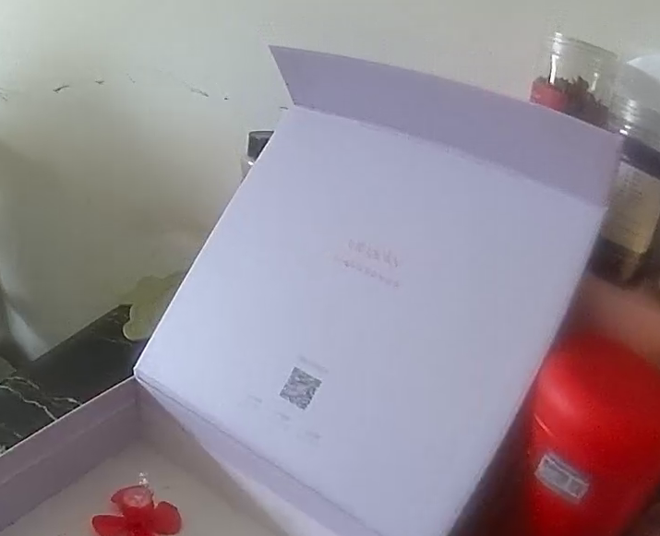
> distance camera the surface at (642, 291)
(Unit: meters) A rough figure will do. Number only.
0.35
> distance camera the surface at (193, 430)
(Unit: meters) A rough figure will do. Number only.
0.33
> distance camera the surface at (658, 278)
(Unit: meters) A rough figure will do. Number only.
0.35
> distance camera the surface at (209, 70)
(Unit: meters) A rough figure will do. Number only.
0.54
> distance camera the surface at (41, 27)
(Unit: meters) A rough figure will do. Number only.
0.61
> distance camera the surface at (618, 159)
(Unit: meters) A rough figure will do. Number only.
0.28
